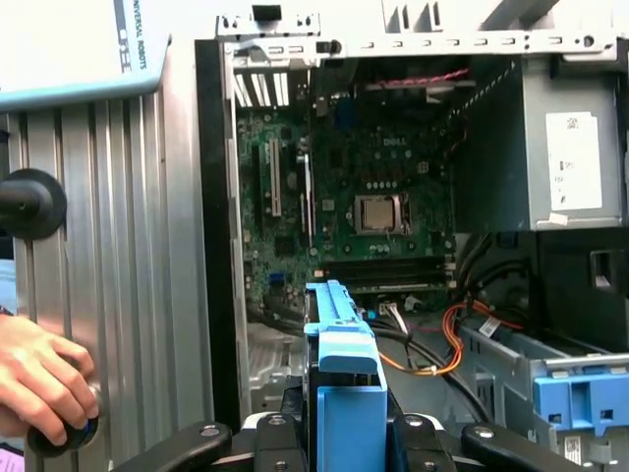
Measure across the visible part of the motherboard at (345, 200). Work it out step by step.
Real size ≈ 20.8 cm
Edges: (341, 99), (350, 290)
Size in the image = √((350 - 341)² + (290 - 99)²) = 191 px
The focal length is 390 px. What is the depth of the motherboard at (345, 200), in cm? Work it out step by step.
Distance = focal length × real size / size in the image = 390 × 20.8 / 191 = 42.5 cm
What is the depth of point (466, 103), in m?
0.42
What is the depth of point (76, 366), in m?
0.43
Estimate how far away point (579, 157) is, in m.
0.31
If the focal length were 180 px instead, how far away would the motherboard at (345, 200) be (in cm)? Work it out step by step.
Distance = focal length × real size / size in the image = 180 × 20.8 / 191 = 19.6 cm
